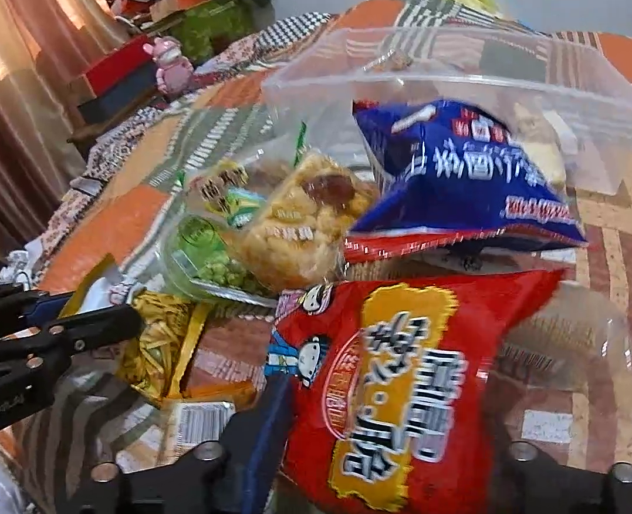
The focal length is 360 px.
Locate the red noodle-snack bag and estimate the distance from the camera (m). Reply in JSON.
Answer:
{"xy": [396, 393], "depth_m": 0.083}

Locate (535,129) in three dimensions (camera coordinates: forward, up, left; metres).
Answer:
(0.184, 0.083, -0.131)

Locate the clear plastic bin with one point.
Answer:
[602, 99]

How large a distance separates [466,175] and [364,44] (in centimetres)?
27.8

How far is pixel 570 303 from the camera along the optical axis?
0.360 feet

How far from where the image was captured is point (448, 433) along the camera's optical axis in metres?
0.072

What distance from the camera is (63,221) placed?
725mm

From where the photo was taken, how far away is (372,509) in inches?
2.89

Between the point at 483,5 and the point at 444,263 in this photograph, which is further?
the point at 483,5

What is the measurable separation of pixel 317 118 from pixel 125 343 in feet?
0.604

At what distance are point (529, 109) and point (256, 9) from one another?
6.062 ft

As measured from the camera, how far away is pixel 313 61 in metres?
0.276

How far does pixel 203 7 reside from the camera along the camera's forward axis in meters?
1.290

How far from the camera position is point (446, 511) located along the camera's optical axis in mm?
63

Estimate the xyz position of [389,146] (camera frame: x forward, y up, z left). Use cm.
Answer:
(12.8, 4.1, -2.6)

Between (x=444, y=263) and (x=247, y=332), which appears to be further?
(x=247, y=332)

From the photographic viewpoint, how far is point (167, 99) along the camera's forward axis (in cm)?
97.7

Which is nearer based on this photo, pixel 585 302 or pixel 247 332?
pixel 585 302

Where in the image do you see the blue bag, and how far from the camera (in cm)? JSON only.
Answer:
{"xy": [461, 175], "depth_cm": 11.0}

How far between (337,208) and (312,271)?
0.038m
